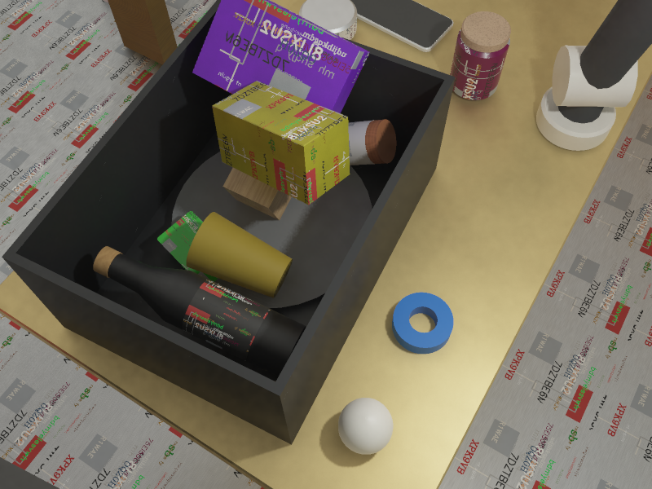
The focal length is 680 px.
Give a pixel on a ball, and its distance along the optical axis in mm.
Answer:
(365,425), 677 mm

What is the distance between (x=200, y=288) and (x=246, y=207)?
0.185 meters

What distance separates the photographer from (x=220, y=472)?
1.598 meters

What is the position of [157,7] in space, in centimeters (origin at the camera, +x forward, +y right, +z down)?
(206.8, -50.8, -71.5)

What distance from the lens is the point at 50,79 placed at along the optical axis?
2.217 metres

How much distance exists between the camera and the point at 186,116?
84.2cm

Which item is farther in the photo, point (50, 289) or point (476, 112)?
point (476, 112)

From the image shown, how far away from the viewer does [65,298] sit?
2.178ft

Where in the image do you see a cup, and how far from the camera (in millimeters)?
(237, 257), 746 millimeters

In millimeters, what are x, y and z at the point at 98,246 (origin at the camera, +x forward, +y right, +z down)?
(776, -258, 2)

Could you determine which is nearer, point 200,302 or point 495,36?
point 200,302

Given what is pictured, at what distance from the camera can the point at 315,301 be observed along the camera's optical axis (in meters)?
0.803

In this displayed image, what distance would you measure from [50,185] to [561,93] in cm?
159.7

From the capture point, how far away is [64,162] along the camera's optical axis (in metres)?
2.050

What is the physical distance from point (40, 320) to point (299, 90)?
1.318ft

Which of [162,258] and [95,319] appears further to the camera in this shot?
[162,258]

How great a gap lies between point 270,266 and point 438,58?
0.445m

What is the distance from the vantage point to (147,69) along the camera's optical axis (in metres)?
2.232

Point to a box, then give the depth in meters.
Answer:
[283, 140], 0.663 meters

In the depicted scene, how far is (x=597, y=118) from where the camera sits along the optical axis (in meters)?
0.892
